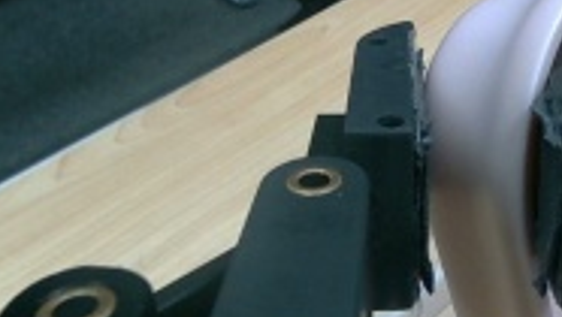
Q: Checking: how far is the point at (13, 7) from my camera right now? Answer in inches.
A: Estimated at 66.1in.
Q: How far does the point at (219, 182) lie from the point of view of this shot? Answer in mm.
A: About 427mm.
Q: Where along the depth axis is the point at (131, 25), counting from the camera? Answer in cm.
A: Somewhere near 160.8cm.
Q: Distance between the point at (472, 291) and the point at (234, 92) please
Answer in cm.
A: Just about 39.4cm.
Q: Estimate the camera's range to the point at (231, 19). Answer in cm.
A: Approximately 160.9cm.
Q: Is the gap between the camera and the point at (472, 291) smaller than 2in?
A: no
